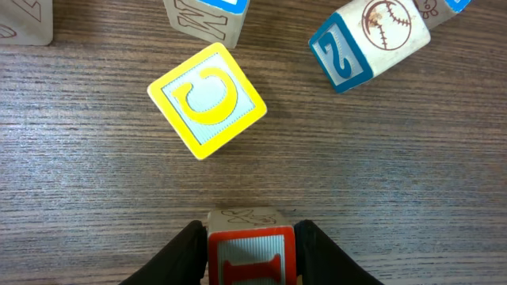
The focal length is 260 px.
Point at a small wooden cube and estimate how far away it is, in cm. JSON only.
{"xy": [250, 233], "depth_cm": 7.9}
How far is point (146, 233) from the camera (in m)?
0.112
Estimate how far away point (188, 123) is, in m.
0.084
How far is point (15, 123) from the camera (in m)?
0.105
